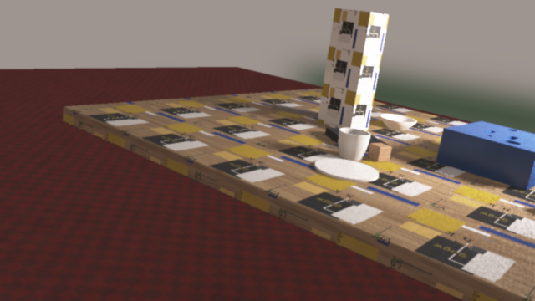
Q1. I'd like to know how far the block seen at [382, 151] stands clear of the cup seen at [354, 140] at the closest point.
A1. 0.7cm.

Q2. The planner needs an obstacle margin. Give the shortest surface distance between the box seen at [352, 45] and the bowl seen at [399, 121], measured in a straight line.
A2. 7.9cm.

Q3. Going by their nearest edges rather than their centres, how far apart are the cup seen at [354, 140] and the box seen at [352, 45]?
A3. 14.8cm.

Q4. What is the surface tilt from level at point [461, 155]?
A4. 90°.

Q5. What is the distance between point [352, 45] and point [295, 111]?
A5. 22.4cm.

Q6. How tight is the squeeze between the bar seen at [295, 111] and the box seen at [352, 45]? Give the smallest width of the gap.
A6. 1.3cm.

